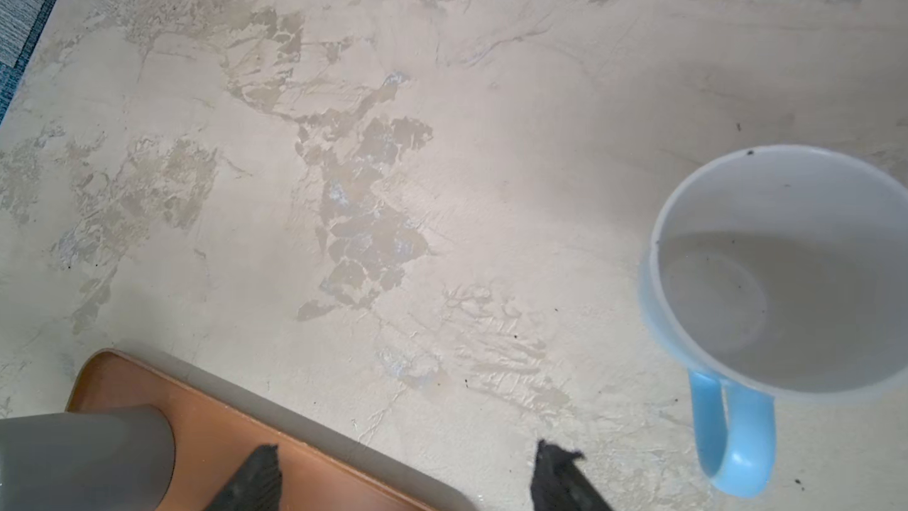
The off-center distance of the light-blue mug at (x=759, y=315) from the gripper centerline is 7.4 inches right.
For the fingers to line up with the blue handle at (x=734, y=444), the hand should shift 4.5 inches right.
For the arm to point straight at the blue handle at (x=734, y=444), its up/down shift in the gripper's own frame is 1.5 inches down.
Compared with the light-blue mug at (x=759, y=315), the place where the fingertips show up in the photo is lower.
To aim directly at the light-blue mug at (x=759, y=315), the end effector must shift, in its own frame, down.
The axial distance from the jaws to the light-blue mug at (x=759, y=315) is 4.7 inches.
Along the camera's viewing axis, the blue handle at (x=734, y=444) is 5.8 inches out.
